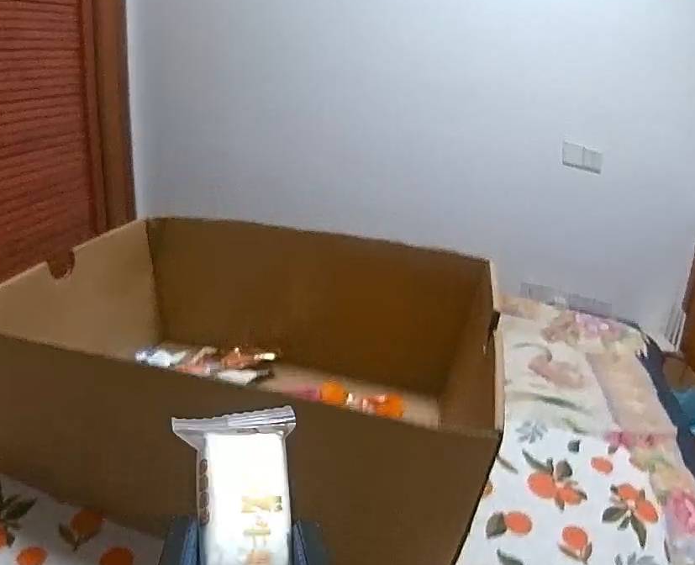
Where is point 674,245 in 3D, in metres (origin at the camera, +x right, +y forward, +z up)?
(1.404, 1.900, 0.240)

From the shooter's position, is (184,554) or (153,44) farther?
(153,44)

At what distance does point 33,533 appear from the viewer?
236 mm

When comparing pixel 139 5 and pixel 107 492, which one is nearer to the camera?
pixel 107 492

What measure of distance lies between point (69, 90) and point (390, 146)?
1.270 metres

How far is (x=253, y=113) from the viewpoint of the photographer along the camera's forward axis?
2.110 meters

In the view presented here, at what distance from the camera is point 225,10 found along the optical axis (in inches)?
77.31

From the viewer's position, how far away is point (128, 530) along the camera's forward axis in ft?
0.832

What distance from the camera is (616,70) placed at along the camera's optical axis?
174.1 cm

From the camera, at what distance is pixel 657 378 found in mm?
1124

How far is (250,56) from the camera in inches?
79.59

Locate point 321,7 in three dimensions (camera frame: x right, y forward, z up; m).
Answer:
(-0.048, 1.901, 1.125)

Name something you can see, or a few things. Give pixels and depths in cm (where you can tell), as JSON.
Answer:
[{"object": "box", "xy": [171, 430]}, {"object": "white snack packet", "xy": [243, 504], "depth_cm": 10.7}]

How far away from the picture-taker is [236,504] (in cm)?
10.7

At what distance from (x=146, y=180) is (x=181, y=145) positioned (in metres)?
0.254

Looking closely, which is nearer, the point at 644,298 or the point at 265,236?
the point at 265,236

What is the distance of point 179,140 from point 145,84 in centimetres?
32.4

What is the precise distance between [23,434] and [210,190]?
2.123 m
